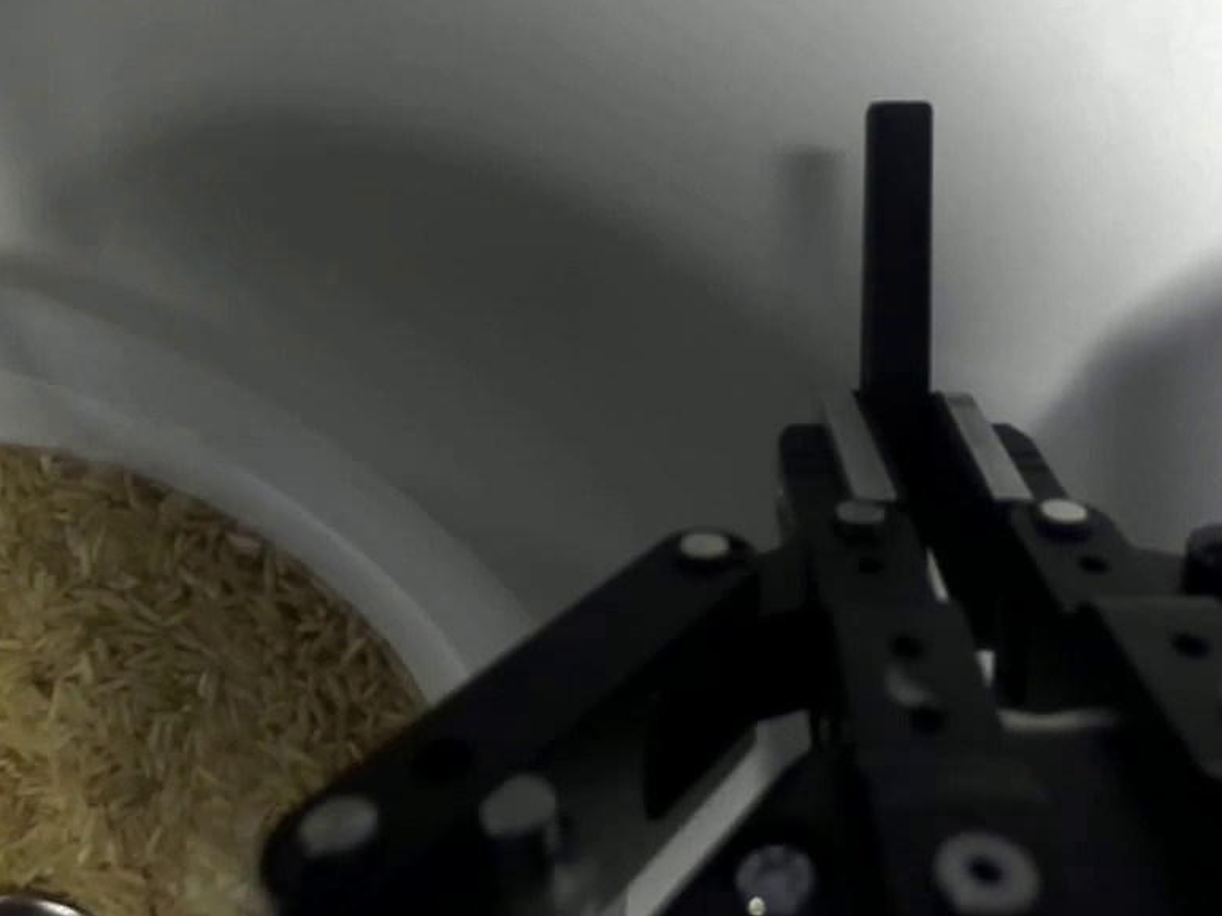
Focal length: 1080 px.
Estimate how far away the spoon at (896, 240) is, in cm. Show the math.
True size: about 4.6 cm
Endpoints: (894, 404), (898, 102)
Apparent size = sqrt((898 - 894)^2 + (404 - 102)^2) = 302 px
Depth = focal length * true size / apparent size = 1080 * 4.6 / 302 = 16.5 cm
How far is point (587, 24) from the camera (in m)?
0.20
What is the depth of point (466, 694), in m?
0.10
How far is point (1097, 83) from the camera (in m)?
0.19
